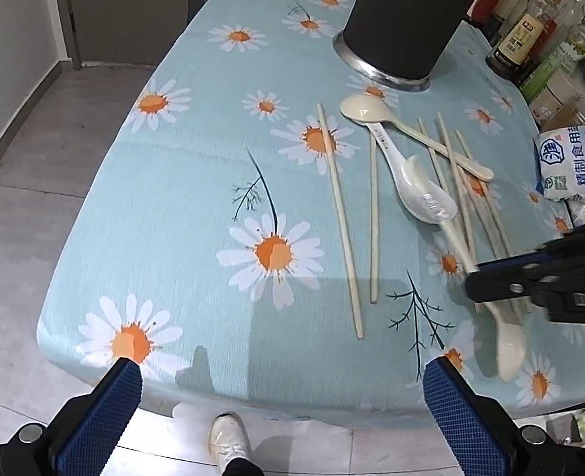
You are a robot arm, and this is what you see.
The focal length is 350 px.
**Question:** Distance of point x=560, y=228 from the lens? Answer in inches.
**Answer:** Looks like 12.0 inches.

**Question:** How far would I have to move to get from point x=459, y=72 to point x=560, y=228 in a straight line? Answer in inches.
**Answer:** Roughly 9.7 inches.

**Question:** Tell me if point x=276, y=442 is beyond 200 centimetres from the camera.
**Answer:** no

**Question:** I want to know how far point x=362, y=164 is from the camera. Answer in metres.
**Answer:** The camera is 0.262 metres from point x=362, y=164.

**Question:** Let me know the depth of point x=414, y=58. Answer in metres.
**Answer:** Point x=414, y=58 sits about 0.307 metres away.

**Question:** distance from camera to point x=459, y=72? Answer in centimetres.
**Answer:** That's 40.5 centimetres.

